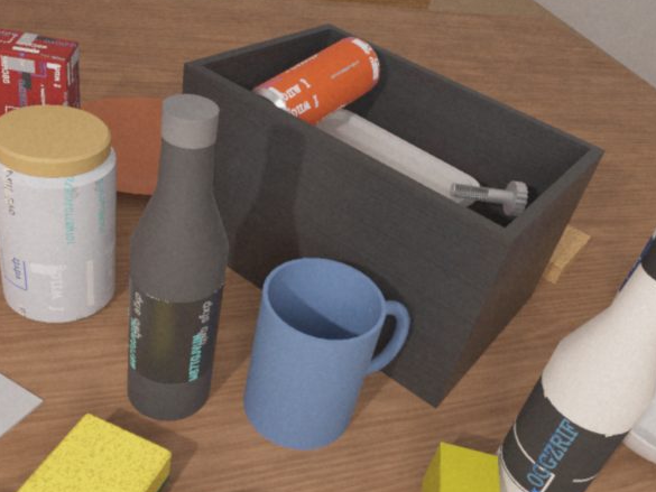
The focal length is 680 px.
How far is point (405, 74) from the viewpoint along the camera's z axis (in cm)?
65.2

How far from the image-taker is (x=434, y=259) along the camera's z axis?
1.569 ft

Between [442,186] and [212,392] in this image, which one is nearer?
[212,392]

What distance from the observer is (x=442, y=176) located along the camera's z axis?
23.80 inches

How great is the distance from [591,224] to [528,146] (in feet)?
0.851

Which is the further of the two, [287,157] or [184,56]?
[184,56]

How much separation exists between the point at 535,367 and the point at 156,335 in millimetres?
342

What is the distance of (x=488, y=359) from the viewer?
59.4 centimetres

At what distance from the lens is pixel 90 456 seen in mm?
411

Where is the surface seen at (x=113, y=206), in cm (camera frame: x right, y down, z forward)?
(-16.1, -2.9, 50.7)

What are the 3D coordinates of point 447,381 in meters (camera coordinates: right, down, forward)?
(0.092, 0.104, 0.517)

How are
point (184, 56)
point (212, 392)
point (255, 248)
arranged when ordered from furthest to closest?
point (184, 56), point (255, 248), point (212, 392)

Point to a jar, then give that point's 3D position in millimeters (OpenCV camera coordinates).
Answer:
(54,211), at (-187, -24, 461)

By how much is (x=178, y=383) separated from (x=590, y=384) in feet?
0.855

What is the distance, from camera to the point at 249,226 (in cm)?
58.3

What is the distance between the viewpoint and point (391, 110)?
677mm

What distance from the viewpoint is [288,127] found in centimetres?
51.1

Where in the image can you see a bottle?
(597, 386)

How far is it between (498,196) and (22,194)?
14.21 inches
